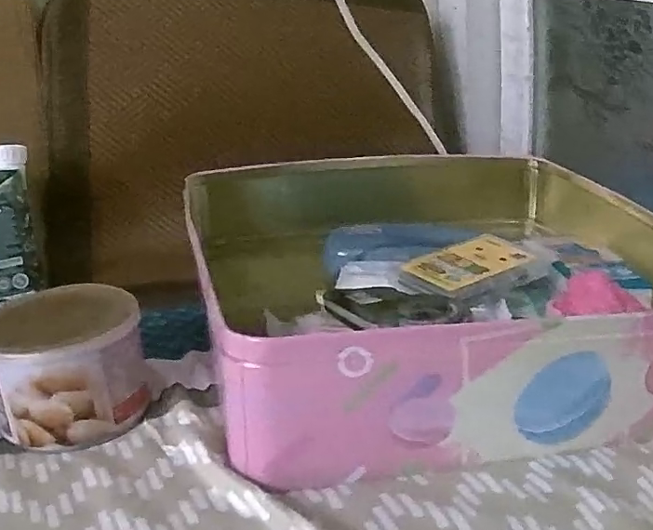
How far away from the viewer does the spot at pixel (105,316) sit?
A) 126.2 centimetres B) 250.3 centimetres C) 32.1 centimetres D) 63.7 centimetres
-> C
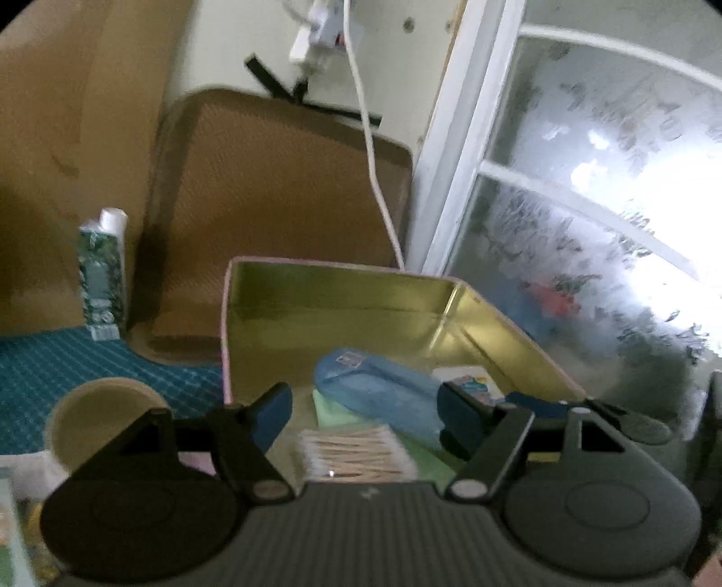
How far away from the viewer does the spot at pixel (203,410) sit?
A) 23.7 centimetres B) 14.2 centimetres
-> A
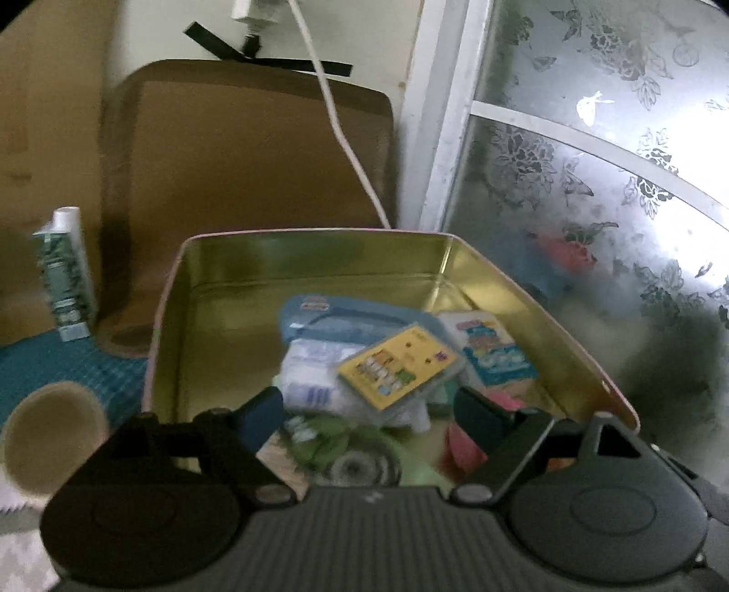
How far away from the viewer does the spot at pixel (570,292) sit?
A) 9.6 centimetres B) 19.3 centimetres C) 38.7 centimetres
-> C
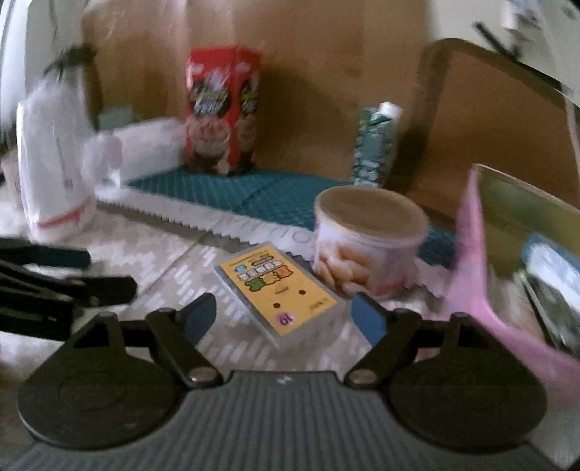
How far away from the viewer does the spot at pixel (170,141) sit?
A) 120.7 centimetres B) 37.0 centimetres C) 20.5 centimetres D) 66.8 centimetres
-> B
